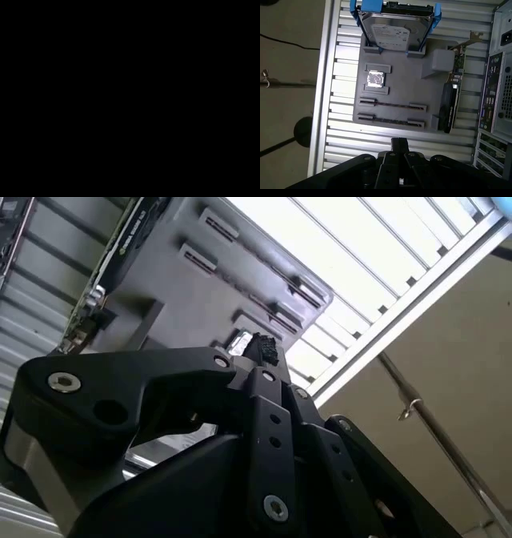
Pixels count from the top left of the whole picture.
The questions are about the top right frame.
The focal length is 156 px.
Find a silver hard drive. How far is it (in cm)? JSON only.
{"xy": [392, 32], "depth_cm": 24.7}
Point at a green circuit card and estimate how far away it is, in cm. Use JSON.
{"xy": [448, 110], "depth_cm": 27.4}
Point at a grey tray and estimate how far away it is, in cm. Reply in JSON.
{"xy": [409, 87], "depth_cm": 34.7}
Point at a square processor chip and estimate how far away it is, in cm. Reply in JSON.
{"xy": [375, 78], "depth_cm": 33.9}
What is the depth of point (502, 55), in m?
0.288
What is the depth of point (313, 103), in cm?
121.7
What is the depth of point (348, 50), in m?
0.359
